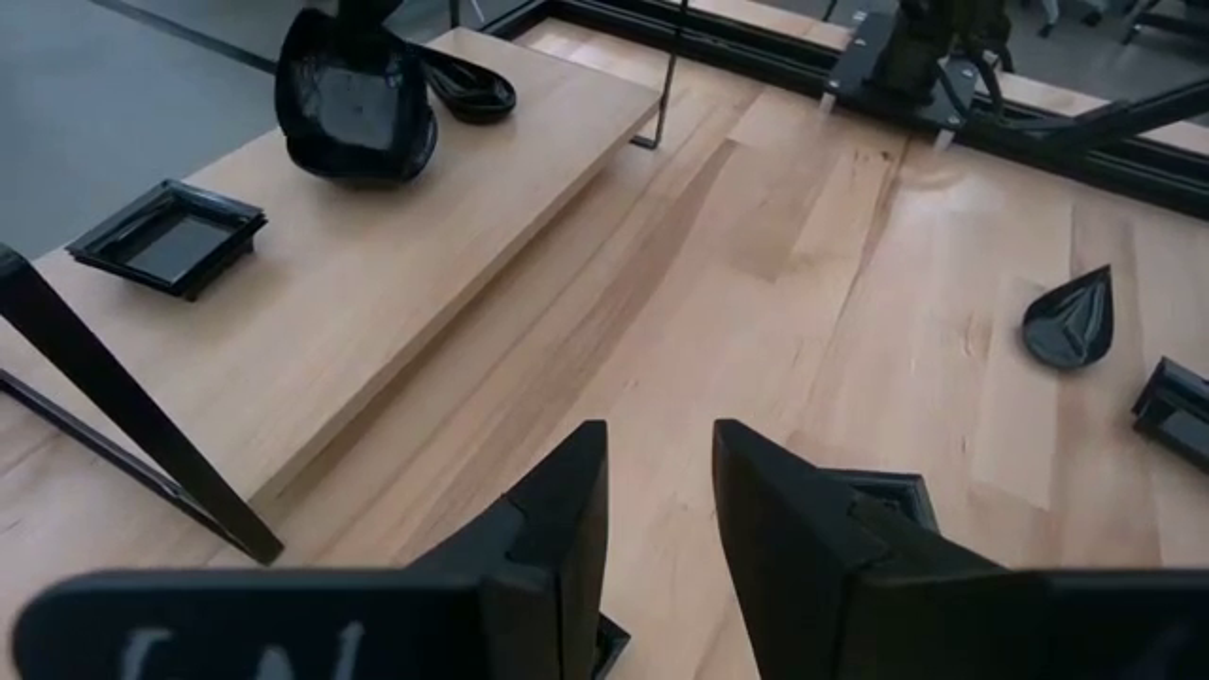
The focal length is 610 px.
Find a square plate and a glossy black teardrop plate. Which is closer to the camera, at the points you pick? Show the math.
Square plate: pixel (170, 242), depth ≈ 30.5 cm
Glossy black teardrop plate: pixel (1068, 314), depth ≈ 39.1 cm
Compare the depths: 30.5 < 39.1
Closer: square plate
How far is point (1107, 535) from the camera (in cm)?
31.0
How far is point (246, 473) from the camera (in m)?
0.245
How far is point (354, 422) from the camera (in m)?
0.316
